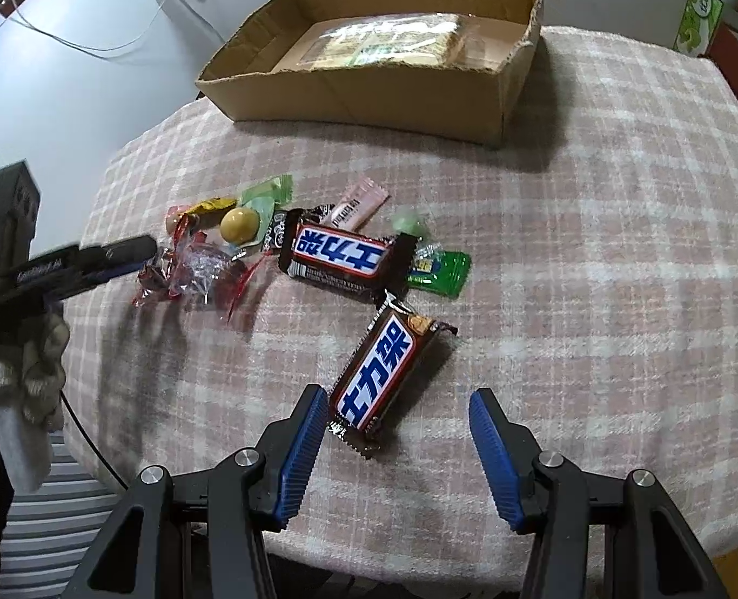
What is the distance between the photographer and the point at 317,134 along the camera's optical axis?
0.225m

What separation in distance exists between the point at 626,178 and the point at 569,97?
74 millimetres

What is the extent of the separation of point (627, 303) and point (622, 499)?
11.8 cm

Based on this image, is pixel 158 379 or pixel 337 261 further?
pixel 158 379

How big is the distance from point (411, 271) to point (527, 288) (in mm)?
60

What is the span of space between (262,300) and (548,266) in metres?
0.166

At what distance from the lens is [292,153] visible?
0.749ft

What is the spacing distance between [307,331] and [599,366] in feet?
0.510

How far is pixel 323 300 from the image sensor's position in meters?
0.186

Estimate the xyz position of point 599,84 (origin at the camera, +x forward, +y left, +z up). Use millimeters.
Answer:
(162, -164, 161)

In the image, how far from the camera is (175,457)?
199 mm

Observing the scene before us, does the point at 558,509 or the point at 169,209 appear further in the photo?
the point at 169,209

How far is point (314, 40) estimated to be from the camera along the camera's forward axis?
0.262 meters

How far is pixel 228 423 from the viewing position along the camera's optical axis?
0.189 m

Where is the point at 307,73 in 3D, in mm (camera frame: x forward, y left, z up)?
(161, 39, 133)

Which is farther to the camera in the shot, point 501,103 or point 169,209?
point 169,209

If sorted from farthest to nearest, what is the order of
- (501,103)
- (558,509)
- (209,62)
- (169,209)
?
(169,209) > (209,62) > (501,103) > (558,509)

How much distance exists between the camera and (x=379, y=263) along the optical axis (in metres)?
0.159

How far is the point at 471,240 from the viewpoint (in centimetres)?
16.8

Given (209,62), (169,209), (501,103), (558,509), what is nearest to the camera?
(558,509)

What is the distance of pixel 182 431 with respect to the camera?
0.201 meters

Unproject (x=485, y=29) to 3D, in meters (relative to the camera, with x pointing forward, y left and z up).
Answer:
(0.197, -0.090, 0.227)

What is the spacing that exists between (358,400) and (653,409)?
14.9 cm
